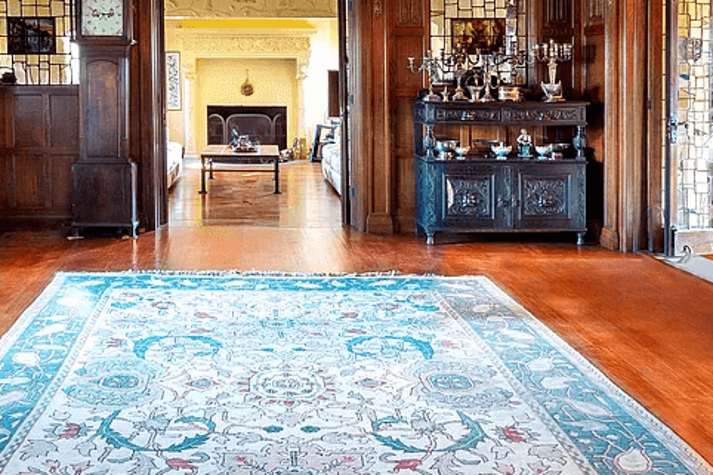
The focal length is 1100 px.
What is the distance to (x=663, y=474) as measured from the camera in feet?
13.0

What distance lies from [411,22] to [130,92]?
262cm

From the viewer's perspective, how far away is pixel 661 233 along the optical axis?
9.21 meters

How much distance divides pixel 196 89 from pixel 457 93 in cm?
1111

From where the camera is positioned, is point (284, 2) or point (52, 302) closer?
point (52, 302)

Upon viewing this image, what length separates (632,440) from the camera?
14.2ft

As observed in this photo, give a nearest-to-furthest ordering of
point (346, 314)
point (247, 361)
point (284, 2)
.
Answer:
point (247, 361)
point (346, 314)
point (284, 2)

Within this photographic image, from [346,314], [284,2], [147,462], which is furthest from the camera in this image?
[284,2]

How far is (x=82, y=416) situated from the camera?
174 inches

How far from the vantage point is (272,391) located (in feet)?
15.9

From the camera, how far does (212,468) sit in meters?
3.89

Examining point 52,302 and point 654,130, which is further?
point 654,130

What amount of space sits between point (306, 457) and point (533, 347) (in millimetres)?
2062

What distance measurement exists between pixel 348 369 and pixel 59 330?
1.72 metres

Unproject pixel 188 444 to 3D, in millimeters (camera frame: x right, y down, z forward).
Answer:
(-640, 785, 4128)

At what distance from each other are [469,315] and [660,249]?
3340 millimetres

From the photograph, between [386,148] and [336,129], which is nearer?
[386,148]

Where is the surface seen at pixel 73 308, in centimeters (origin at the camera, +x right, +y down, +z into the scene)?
(-171, 43, 647)

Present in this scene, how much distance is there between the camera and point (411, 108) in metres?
10.0

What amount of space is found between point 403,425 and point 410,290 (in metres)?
2.87

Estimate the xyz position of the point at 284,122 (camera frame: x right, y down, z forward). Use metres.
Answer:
(-1.35, -2.14, 20.21)

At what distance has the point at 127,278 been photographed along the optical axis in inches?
295

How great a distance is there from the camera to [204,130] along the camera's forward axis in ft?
66.8
